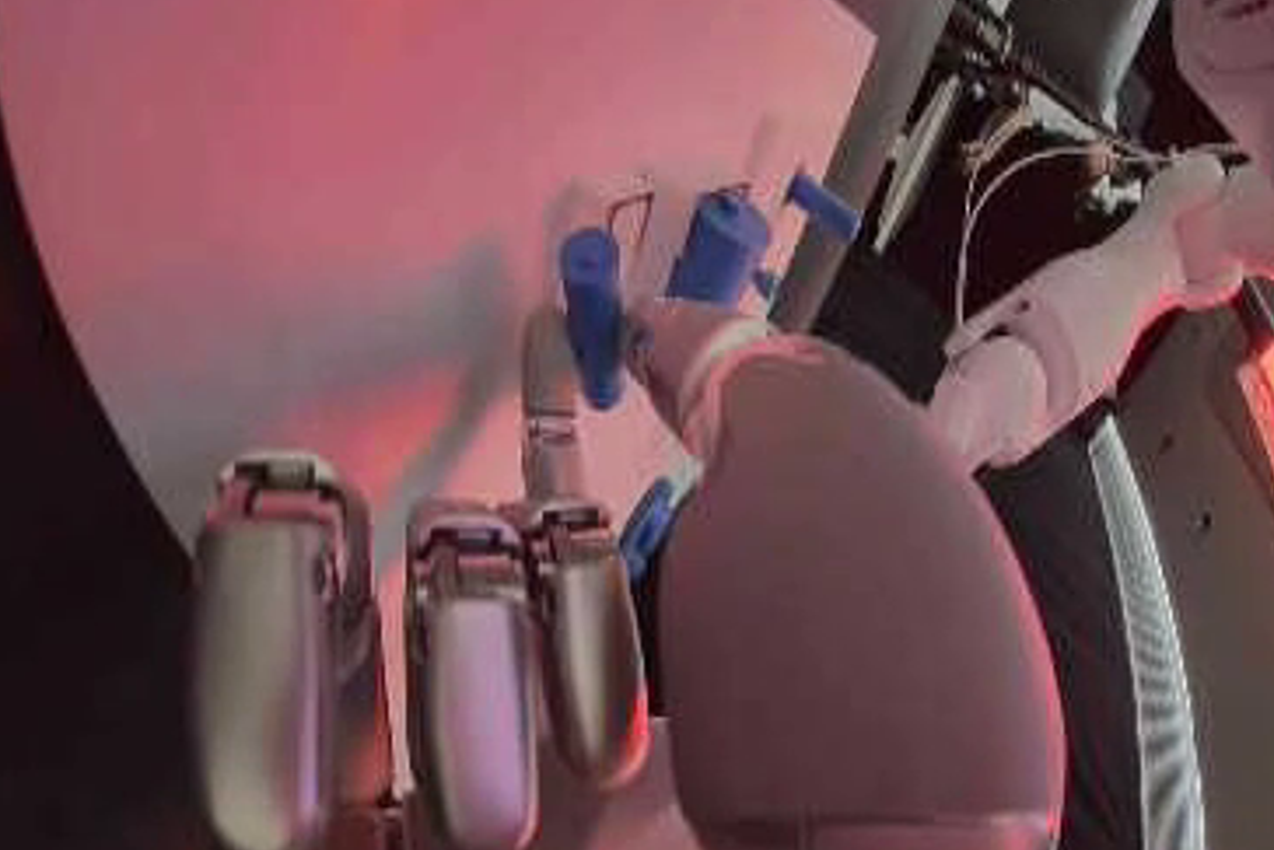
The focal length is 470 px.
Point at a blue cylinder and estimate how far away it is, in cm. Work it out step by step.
Location: (726, 243)
Endpoints: (688, 239), (756, 265)
Apparent size = √((756 − 688)² + (265 − 239)²) = 73 px
Actual size ≈ 2.4 cm
Distance = focal length × actual size ÷ apparent size = 470 × 2.4 ÷ 73 = 15.5 cm
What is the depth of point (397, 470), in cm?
11.6
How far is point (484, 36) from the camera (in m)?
0.074
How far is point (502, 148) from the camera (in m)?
0.093
